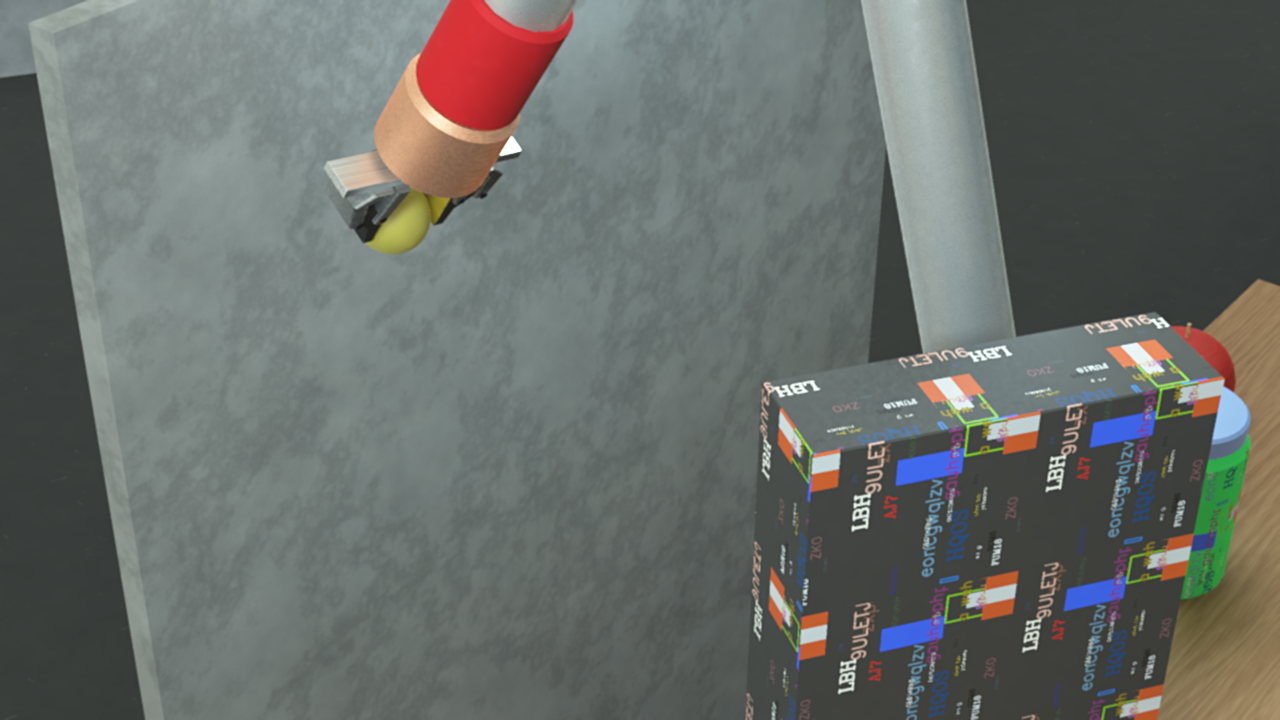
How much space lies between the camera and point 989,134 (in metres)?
3.578

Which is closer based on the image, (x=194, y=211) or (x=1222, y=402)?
(x=194, y=211)

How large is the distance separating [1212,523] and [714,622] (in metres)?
0.686

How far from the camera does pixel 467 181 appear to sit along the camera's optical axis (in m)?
1.000

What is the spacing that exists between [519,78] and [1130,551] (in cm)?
36.0

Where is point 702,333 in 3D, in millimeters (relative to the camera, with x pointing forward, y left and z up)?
(1626, -50, 21)

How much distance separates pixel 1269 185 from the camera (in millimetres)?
3425

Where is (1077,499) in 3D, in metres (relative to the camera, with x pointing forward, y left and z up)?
(0.906, -0.196, -0.063)

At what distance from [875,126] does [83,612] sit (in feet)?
4.105

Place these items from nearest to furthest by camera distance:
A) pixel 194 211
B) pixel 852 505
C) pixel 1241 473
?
pixel 852 505
pixel 194 211
pixel 1241 473

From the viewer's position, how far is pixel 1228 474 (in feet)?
3.915

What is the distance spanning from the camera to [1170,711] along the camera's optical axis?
1163 millimetres

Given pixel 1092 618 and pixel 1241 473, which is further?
pixel 1241 473

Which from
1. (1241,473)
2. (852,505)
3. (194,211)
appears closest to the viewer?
(852,505)

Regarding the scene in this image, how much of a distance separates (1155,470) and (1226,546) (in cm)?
35.3

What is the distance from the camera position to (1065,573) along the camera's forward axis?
3.049 ft

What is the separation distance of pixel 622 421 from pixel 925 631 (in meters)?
0.675

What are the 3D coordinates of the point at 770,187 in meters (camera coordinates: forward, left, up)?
(1.631, -0.105, 0.139)

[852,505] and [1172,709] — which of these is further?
[1172,709]

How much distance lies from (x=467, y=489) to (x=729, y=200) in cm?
32.7

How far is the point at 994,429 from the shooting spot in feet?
2.846

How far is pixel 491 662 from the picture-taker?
1545mm

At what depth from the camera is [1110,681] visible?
980 mm
